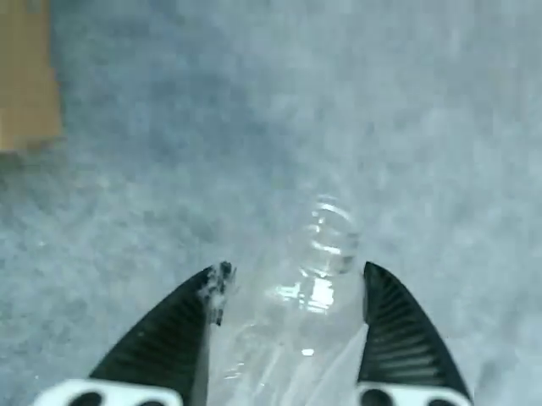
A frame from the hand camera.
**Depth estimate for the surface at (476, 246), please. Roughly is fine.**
17 cm

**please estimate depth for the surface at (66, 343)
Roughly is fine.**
18 cm

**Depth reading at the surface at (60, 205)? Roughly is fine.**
16 cm

